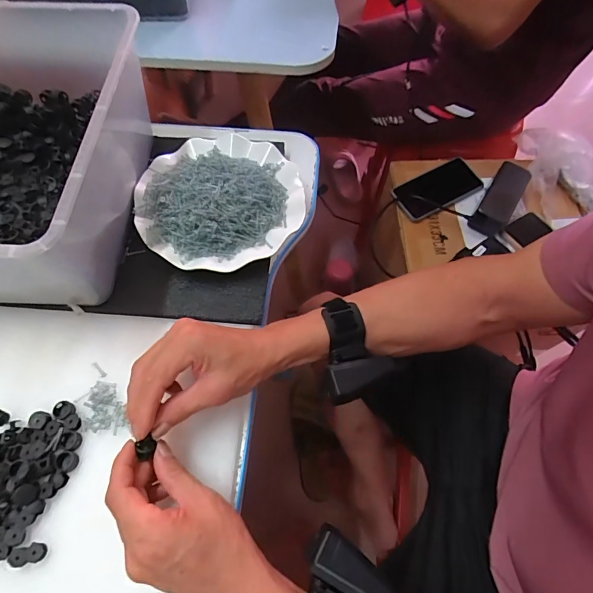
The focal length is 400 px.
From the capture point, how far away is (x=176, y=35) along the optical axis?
612 millimetres

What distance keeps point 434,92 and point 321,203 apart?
443 millimetres

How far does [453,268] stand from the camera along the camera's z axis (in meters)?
0.41

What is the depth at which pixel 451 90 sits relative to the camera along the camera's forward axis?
71.2 cm

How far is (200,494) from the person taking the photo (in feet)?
1.01

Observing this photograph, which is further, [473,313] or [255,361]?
[473,313]

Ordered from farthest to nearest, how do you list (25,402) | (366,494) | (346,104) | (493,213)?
(346,104) → (366,494) → (493,213) → (25,402)

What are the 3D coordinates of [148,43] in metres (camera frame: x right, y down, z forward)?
(-0.228, -0.390, 0.622)

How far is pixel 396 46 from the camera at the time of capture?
3.210 ft

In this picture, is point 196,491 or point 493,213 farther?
point 493,213

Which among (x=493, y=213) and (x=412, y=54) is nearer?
(x=493, y=213)

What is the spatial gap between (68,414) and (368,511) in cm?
59.4

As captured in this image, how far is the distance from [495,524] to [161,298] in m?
0.42

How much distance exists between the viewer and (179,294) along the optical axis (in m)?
0.42

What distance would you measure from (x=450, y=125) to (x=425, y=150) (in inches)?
4.08

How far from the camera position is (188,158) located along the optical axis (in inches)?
18.83

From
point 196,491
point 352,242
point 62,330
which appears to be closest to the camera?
point 196,491

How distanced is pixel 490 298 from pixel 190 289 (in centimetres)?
29.9

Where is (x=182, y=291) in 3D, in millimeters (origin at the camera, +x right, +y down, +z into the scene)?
(-120, -5, 424)

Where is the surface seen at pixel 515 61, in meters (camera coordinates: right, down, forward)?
(0.358, -0.384, 0.660)

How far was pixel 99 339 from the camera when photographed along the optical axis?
0.41m

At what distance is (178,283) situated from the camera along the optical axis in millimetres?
426

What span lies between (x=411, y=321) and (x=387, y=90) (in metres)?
0.62
